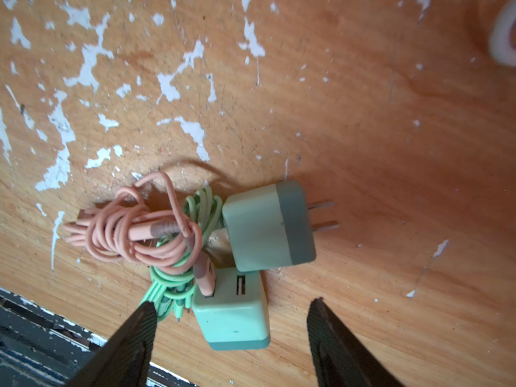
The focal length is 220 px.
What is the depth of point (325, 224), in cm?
14.0
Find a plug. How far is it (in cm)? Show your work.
Location: (232, 315)
Edges: (226, 268), (233, 349)
Size in the image = sqrt((233 - 226)^2 + (349 - 268)^2) = 81 px
True size: about 4.8 cm
Distance = focal length * true size / size in the image = 220 * 4.8 / 81 = 13.0 cm
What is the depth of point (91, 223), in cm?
12.8
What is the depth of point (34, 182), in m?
0.160
